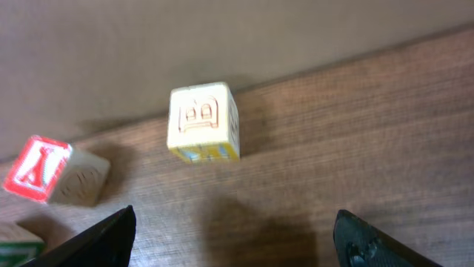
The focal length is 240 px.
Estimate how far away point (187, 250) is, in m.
0.123
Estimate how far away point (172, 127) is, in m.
0.116
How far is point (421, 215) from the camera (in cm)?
10.8
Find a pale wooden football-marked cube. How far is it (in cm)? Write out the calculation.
Location: (58, 173)
Endpoints: (47, 203), (68, 144)
Apparent span = √((68 − 47)² + (203 − 144)²) = 63 px
Real span ≈ 3.0 cm
Distance = focal length × real span / apparent span = 240 × 3.0 / 63 = 11.4 cm
